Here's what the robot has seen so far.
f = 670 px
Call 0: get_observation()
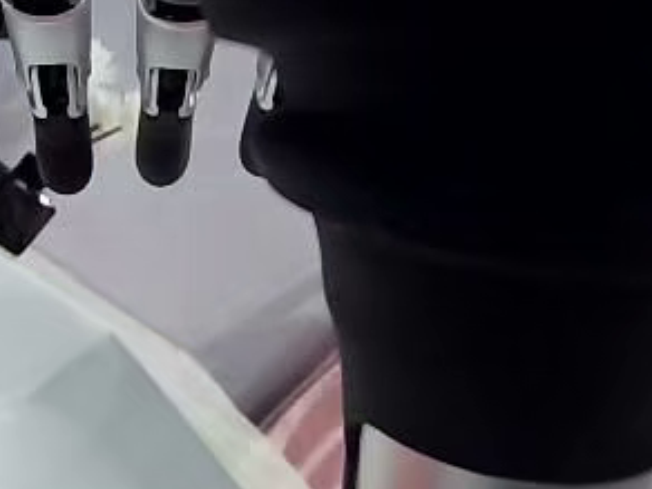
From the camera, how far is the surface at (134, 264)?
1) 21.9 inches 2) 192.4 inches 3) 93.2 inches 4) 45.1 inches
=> 1)
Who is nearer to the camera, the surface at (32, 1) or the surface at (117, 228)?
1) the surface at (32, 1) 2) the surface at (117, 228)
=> 1)
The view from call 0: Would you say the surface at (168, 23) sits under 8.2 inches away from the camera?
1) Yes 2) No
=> 1)
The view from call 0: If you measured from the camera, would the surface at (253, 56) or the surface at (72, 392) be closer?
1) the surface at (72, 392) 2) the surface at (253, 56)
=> 1)
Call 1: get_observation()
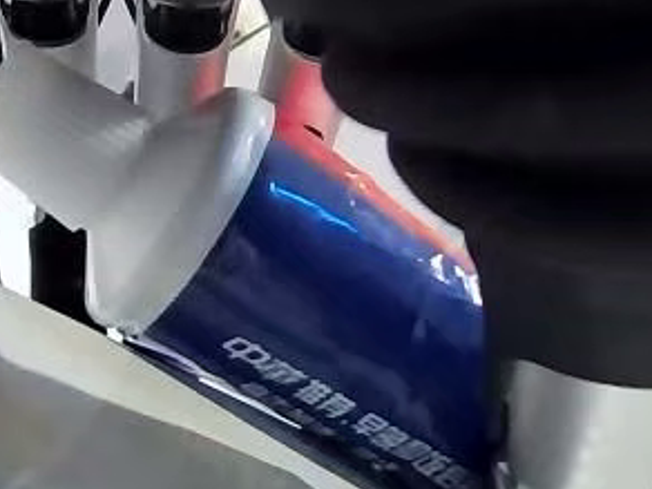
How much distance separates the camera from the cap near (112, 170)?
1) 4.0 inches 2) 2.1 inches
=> 1)
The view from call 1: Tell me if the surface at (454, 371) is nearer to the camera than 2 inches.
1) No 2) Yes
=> 1)
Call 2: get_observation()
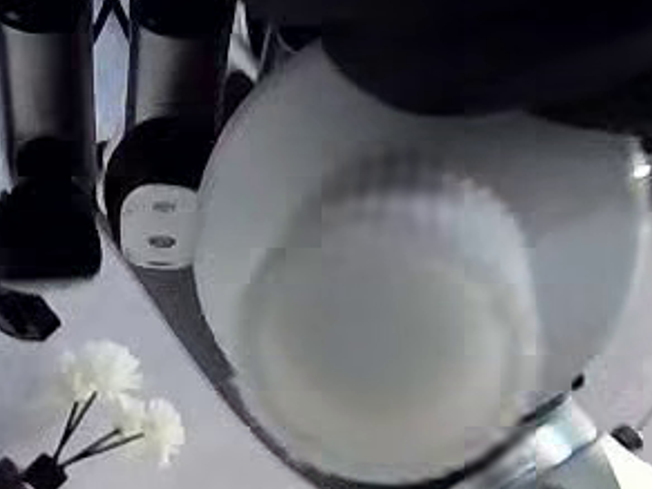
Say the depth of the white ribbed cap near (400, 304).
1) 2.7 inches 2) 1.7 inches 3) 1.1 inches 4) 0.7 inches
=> 1)
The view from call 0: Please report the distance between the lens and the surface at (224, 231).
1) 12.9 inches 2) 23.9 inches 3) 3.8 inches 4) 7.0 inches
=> 2)
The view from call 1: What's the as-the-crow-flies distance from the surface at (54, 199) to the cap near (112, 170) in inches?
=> 0.4 inches
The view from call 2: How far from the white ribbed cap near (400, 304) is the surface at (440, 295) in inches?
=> 0.2 inches
